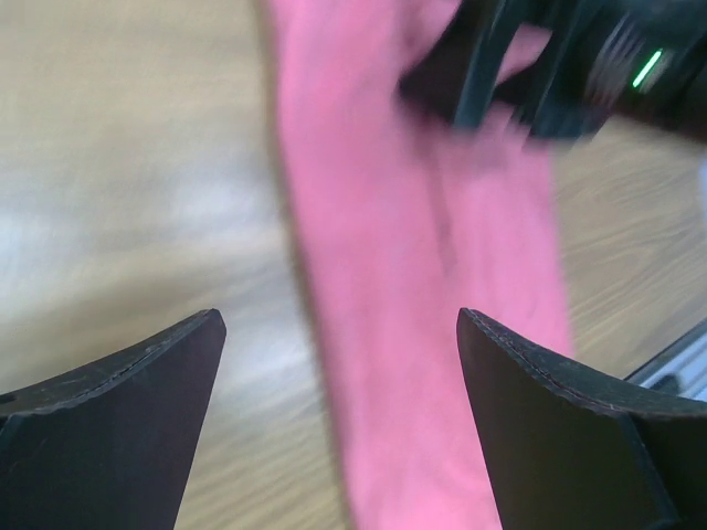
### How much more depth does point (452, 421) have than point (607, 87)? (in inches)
4.3 inches.

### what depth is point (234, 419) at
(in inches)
8.8 inches.

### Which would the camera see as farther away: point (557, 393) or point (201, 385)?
Point (201, 385).

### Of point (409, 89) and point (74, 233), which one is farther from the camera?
Point (409, 89).

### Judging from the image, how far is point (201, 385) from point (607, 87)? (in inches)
8.4 inches.

